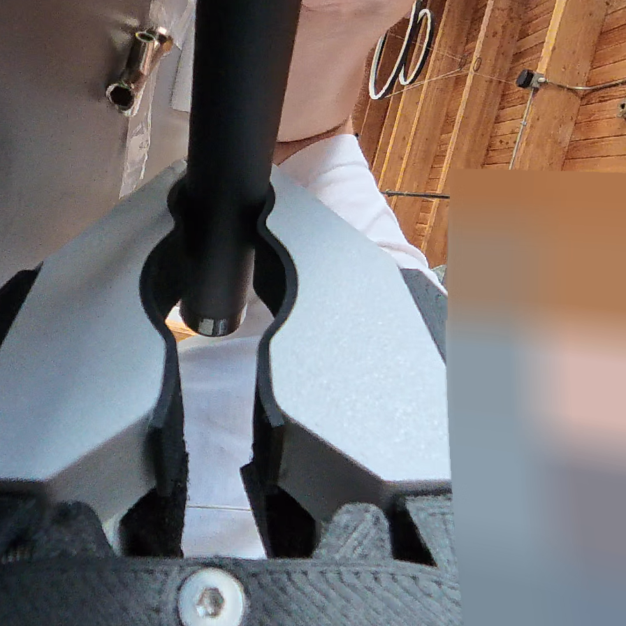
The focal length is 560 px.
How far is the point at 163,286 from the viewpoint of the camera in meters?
0.099

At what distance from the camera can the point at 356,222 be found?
1.185 ft

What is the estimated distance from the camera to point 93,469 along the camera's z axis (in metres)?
0.067

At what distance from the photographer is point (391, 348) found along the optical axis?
8.5 centimetres
